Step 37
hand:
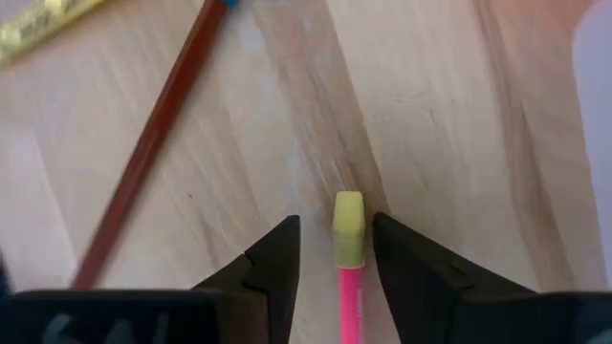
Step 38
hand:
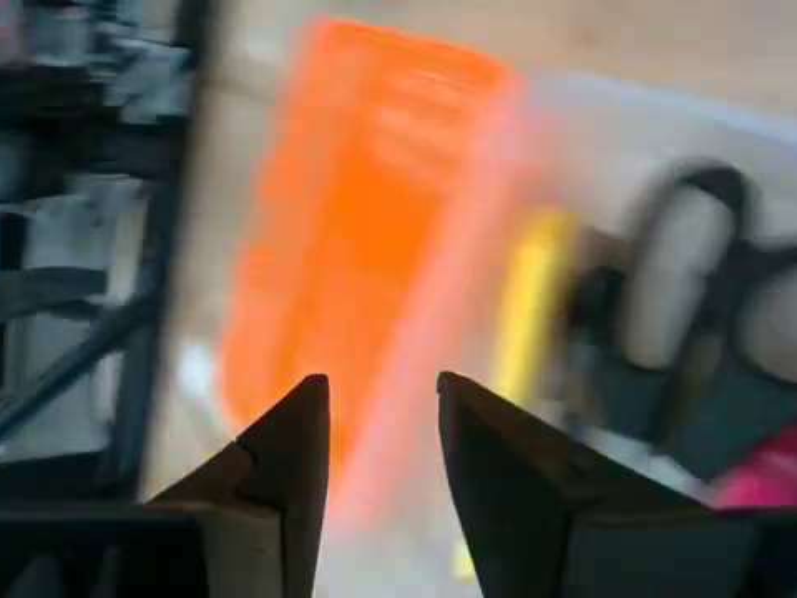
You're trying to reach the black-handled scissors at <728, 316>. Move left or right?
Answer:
right
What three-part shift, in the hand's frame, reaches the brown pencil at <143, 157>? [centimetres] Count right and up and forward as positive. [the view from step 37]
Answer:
(-8.1, 1.6, 3.0)
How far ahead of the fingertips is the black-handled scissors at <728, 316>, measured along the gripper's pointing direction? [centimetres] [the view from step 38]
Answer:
2.5
